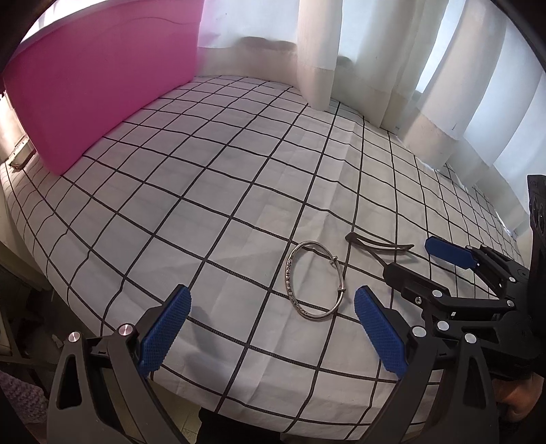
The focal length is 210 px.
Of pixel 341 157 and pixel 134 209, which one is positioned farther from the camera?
pixel 341 157

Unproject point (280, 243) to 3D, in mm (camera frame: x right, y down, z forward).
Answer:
(6, 11, 155)

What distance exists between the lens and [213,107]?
24.5 centimetres

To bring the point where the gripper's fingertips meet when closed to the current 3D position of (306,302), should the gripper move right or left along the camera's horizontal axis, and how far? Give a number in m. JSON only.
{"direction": "right", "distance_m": 0.024}

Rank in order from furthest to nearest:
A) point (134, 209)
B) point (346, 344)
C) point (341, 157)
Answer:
point (341, 157) → point (134, 209) → point (346, 344)

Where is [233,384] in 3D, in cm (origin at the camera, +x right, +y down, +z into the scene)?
(-2.4, 9.4, 10.0)

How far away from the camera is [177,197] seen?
162 mm

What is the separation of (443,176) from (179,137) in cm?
40.3

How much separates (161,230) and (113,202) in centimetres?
6.5

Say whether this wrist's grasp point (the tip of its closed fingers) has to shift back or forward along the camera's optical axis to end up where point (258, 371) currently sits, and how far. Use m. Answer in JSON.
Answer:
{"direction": "back", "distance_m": 0.024}

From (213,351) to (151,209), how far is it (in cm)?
12.0

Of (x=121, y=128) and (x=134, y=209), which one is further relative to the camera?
(x=121, y=128)

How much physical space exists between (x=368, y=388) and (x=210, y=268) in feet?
0.475

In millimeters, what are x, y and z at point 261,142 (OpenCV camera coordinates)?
(-12, -92, 212)

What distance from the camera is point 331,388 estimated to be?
0.345 feet

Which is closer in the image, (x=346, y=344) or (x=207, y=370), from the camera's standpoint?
(x=207, y=370)

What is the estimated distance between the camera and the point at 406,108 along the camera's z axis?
0.252 meters

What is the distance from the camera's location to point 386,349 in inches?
2.73

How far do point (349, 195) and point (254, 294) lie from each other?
130mm

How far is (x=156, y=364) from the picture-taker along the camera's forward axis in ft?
0.202

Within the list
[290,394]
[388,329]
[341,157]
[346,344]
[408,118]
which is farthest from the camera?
[408,118]

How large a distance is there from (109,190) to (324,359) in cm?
23.1

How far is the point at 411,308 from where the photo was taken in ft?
0.459

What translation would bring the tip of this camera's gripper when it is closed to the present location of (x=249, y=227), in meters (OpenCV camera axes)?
(-0.017, -0.036, 0.027)

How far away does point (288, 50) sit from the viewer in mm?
276

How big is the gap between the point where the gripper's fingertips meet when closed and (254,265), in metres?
0.020

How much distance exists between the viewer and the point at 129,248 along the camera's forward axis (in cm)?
13.2
